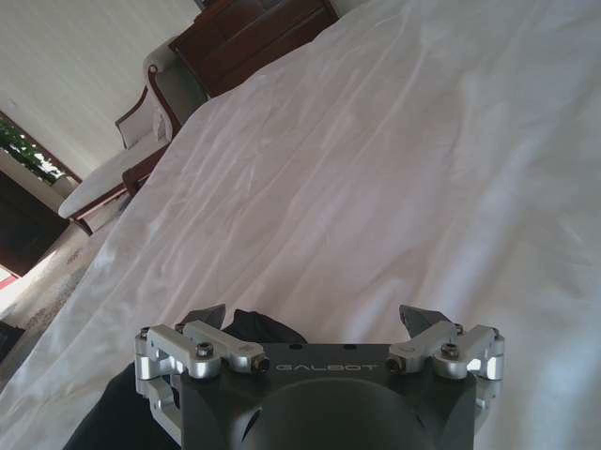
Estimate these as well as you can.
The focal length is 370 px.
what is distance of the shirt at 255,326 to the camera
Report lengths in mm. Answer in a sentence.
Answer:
Its depth is about 373 mm.
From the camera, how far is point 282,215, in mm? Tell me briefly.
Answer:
Estimated at 540 mm.
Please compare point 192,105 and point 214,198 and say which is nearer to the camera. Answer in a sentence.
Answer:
Point 214,198 is closer.
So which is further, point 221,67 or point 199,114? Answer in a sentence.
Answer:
The more distant is point 221,67.
